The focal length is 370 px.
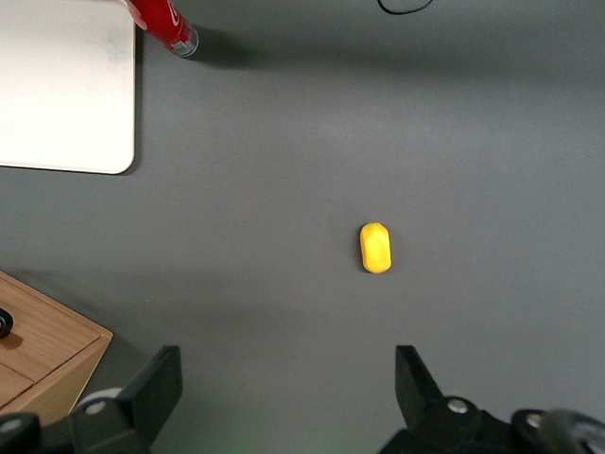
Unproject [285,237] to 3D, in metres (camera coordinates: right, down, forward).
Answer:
(-0.035, 0.017, 0.599)

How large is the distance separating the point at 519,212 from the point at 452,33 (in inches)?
11.96

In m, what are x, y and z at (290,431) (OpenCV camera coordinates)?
(-0.029, 0.366, 0.647)

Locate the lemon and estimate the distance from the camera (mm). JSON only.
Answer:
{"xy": [377, 248], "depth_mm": 556}

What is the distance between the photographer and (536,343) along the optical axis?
0.624 meters

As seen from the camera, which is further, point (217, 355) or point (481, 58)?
point (217, 355)

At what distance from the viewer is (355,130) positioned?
1.893ft

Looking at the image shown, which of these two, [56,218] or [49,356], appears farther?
[56,218]

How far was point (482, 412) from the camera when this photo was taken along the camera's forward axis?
0.320 ft

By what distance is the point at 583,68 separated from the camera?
1.853ft

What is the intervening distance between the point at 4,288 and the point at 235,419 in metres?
0.437

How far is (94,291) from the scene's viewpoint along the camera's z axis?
0.612 metres

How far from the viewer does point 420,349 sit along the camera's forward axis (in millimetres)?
625

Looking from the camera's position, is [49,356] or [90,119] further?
[90,119]

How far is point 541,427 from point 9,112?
755mm

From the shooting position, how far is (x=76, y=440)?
83mm

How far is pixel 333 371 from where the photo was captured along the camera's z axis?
63.0 cm

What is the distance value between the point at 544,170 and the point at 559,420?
1.979ft
